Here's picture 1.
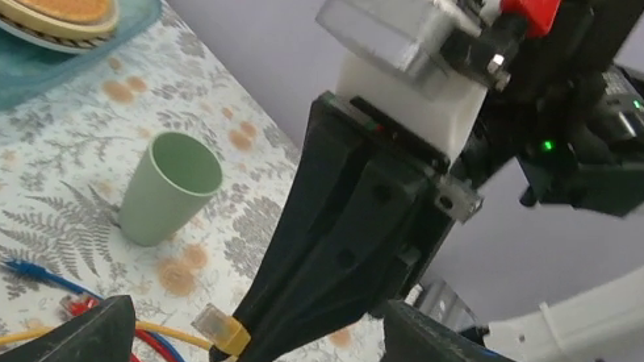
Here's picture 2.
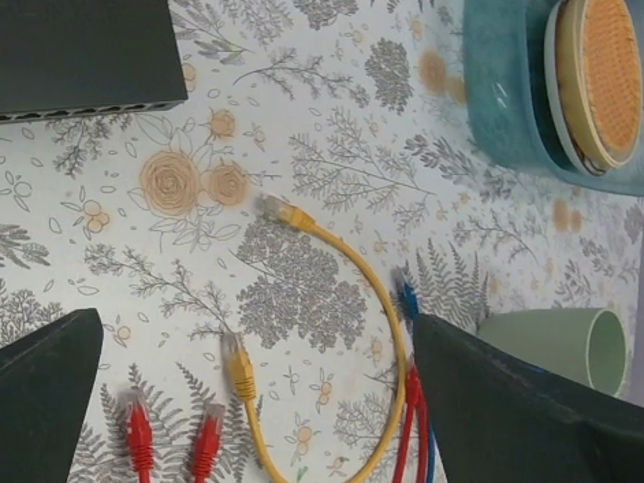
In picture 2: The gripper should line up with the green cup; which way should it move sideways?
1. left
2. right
2
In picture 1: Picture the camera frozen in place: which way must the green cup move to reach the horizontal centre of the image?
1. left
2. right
2
